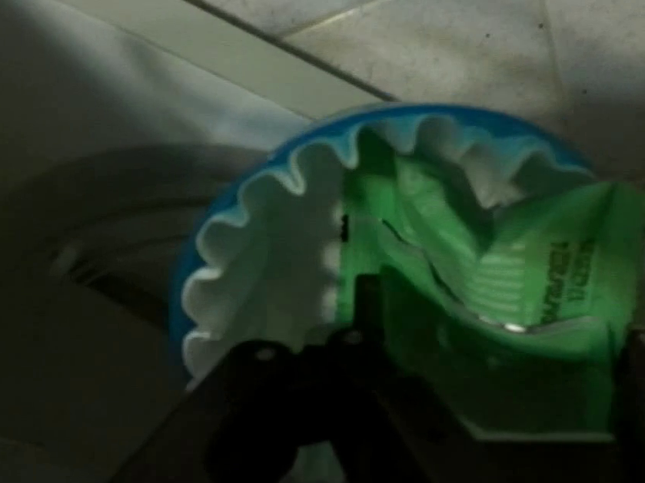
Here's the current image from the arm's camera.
does the spot at x=590, y=282 exceed 57mm in distance from the camera
yes
Need depth of the spot at x=257, y=94 from the camera. Answer in mm.
167mm
Now find how far the spot at x=100, y=375 is from the spot at x=590, y=282. Answer in mm.
223mm
Which of the spot at x=585, y=440 or the spot at x=19, y=424 is the shorter distance from the camera?
the spot at x=585, y=440
I want to know how far the spot at x=585, y=440 is from the spot at x=595, y=291. Answer in mm.
42mm
Is the spot at x=100, y=375 nearer the camera than the spot at x=595, y=291, or is it the reverse?
the spot at x=595, y=291
Guess how far the spot at x=476, y=9 is from the lens. Answer in mm.
194mm
Find the real distance, not the image one, between the spot at x=257, y=94 and the spot at x=476, y=9. Answer in mm.
86mm
